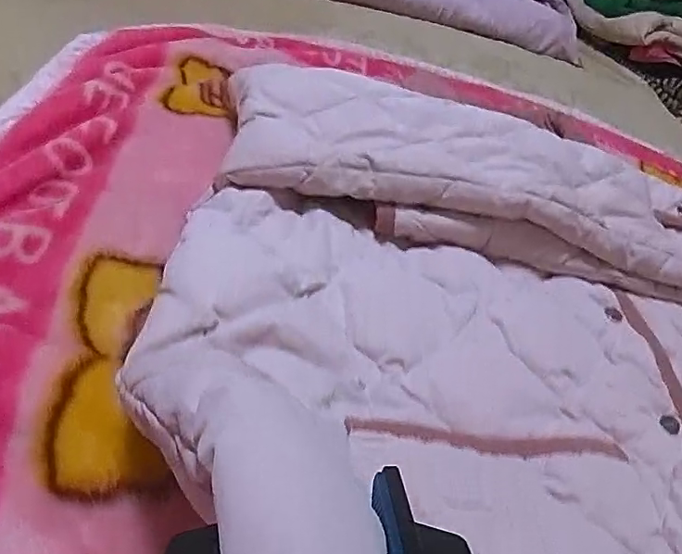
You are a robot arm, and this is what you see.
Give the depth of the pink quilted jacket near (500, 354) relative to the camera. Report lengths in centimeters. Answer in a sentence. Write absent for anything that's not in the picture.
From where the picture was taken, the pink quilted jacket near (500, 354) is about 28.2 cm away.
What's the camera's distance to pixel (574, 489)? Report lengths in centimeters. Answer in a sentence.
The distance from the camera to pixel (574, 489) is 21.7 cm.
